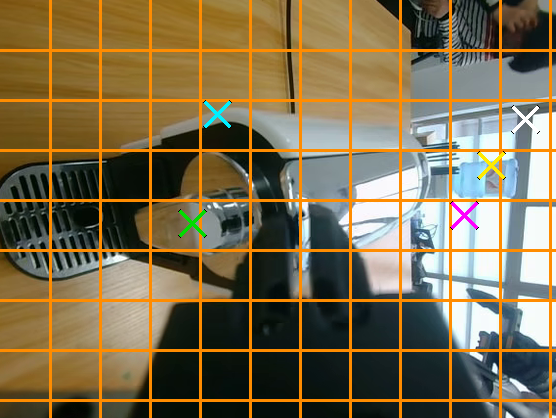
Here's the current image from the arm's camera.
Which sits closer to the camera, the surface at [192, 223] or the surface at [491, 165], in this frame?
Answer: The surface at [192, 223], it seems.
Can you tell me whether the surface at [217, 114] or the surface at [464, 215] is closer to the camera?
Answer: The surface at [217, 114], it seems.
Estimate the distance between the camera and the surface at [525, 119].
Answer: It's roughly 187.6 cm from the lens.
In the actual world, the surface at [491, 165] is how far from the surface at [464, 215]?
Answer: Somewhere around 43.9 cm.
